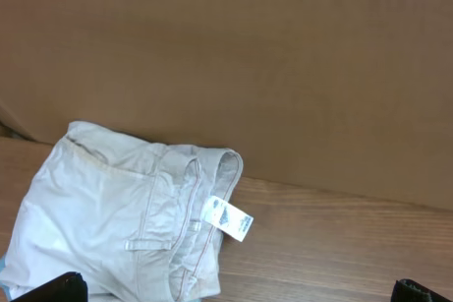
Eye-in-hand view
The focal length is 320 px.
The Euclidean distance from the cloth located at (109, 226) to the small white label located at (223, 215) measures 5.8in.
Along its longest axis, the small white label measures 2.6in.
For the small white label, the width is 1.4in.
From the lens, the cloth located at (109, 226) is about 15.8in away.
